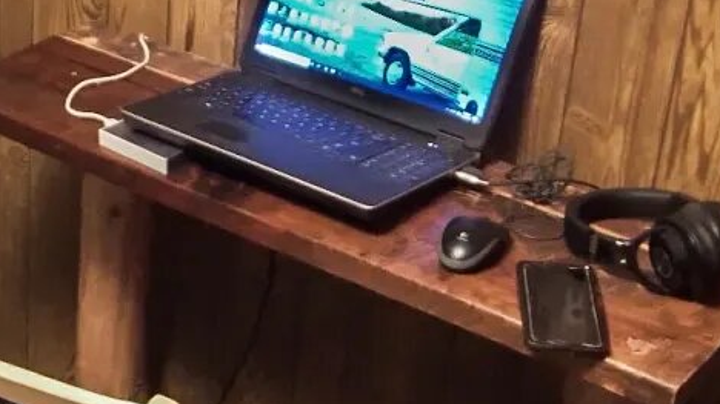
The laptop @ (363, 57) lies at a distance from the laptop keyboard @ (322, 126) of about 0.11 m.
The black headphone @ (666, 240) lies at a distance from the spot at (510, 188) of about 0.28 m.
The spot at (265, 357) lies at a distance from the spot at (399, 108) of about 0.55 m.
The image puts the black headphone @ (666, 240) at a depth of 2.04 m.
